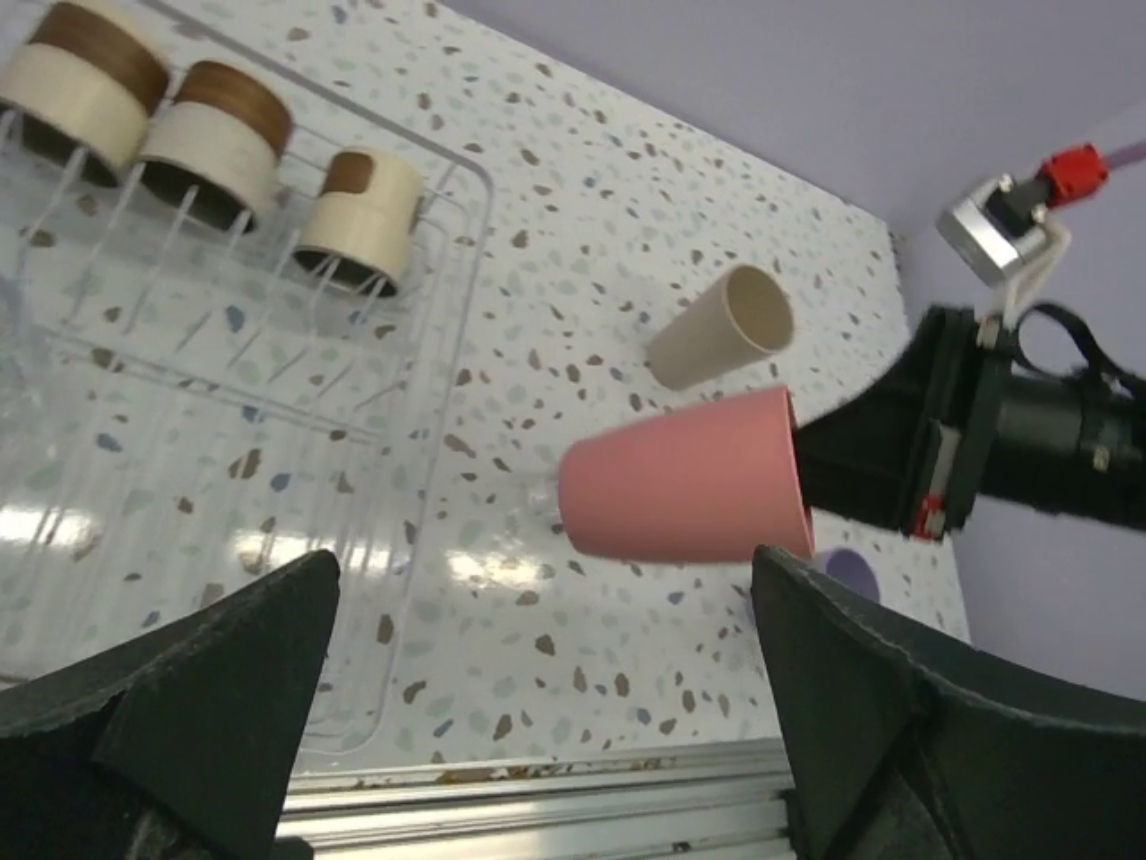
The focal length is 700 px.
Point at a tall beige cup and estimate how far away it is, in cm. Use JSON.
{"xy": [742, 339], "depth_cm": 59.6}
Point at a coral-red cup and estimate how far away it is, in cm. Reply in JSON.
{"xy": [699, 482], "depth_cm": 28.8}
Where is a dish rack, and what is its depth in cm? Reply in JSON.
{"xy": [240, 416], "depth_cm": 47.9}
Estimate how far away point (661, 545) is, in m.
0.303
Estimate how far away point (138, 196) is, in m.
0.487
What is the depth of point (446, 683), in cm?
49.9
